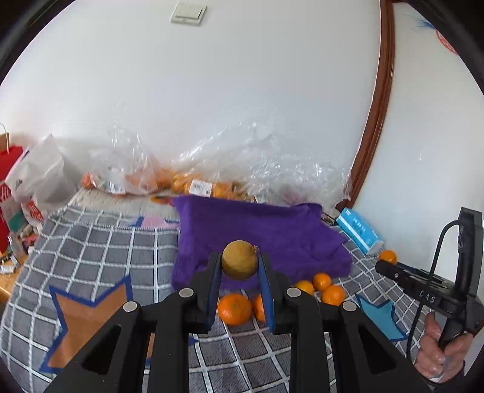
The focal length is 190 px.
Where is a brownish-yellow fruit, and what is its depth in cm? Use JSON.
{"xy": [239, 255], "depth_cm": 11.0}
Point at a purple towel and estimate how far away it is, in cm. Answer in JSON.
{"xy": [301, 247], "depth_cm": 37.7}
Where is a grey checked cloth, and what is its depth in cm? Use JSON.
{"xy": [84, 251], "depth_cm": 21.0}
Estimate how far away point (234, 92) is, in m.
0.451
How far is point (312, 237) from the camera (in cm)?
42.8
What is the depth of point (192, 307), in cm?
7.0
